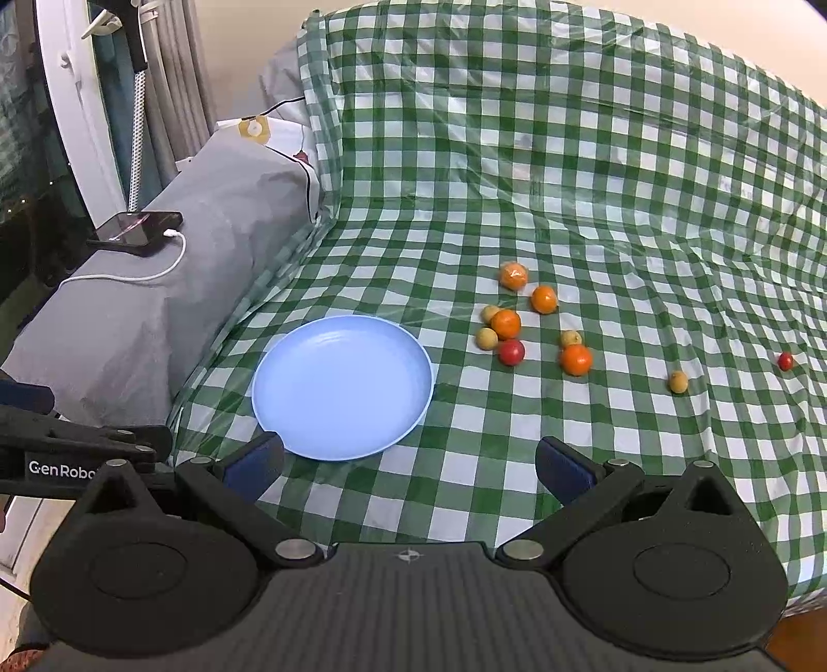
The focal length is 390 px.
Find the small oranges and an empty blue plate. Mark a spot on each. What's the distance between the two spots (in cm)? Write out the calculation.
Small oranges: pixel (505, 323), depth ≈ 46.3 cm
Empty blue plate: pixel (269, 356), depth ≈ 42.8 cm
Difference in the image plane ≈ 28.2 cm
Depth difference = 46.3 - 42.8 = 3.5 cm
Total distance = sqrt(difference in the image plane^2 + depth difference^2) = sqrt(28.2^2 + 3.5^2) = 28.4 cm
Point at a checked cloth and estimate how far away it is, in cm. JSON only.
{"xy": [568, 181], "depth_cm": 61.8}
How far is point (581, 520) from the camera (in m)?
0.064
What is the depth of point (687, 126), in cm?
48.4
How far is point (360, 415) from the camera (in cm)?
39.5
